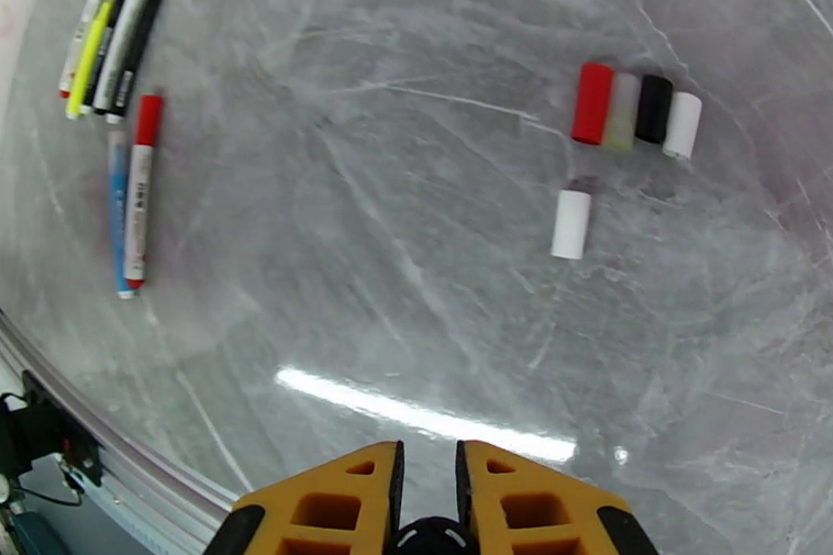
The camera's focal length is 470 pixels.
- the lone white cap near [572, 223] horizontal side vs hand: right
